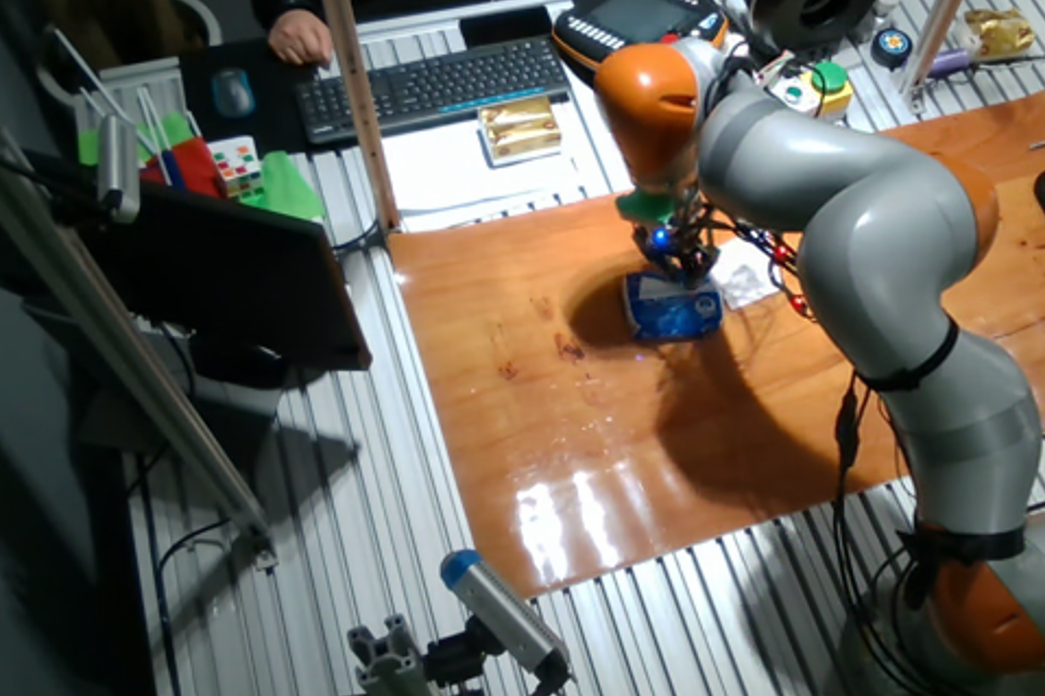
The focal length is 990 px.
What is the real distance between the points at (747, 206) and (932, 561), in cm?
40.6
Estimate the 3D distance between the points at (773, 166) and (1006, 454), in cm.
36.5
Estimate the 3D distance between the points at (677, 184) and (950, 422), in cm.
50.5
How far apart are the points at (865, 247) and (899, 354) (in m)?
0.106
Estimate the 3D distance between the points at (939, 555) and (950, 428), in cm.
12.9
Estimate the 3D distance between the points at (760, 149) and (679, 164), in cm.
23.1
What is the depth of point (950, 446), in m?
0.943
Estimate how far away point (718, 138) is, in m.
1.050
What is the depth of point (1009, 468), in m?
0.937
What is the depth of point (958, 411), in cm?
92.8
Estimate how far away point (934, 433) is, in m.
0.946
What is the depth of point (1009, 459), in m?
0.936
